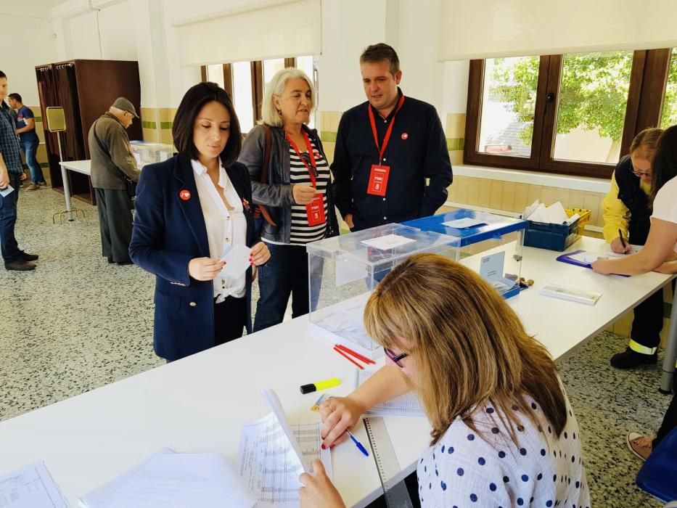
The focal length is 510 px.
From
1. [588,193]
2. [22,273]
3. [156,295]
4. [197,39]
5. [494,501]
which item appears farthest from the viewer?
[197,39]

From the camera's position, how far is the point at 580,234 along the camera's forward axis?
2.80 m

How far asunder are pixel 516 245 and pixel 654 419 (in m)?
1.06

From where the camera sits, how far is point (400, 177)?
255 centimetres

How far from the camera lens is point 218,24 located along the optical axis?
5.50 m

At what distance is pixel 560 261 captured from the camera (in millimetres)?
2404

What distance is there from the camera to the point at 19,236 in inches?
219

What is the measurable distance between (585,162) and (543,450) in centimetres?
290

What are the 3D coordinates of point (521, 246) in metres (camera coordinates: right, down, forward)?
(0.80, -0.03, 2.23)

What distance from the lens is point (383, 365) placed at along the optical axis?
146cm

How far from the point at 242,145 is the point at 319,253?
27.9 inches

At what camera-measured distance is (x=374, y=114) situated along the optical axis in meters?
2.60

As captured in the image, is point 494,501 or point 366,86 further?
point 366,86

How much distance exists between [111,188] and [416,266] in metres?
4.11

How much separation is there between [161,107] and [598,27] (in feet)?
17.8

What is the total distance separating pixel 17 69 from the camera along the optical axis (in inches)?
346

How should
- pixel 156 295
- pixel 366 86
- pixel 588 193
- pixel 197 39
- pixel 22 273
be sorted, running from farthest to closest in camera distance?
pixel 197 39, pixel 22 273, pixel 588 193, pixel 366 86, pixel 156 295

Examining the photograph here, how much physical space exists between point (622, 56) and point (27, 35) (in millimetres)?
9496

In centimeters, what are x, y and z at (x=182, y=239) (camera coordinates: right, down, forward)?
(-51, -5, 166)

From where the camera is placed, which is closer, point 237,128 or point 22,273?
point 237,128

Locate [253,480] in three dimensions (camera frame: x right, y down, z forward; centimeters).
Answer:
(-16, 44, 99)

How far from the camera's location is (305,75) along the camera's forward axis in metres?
2.33
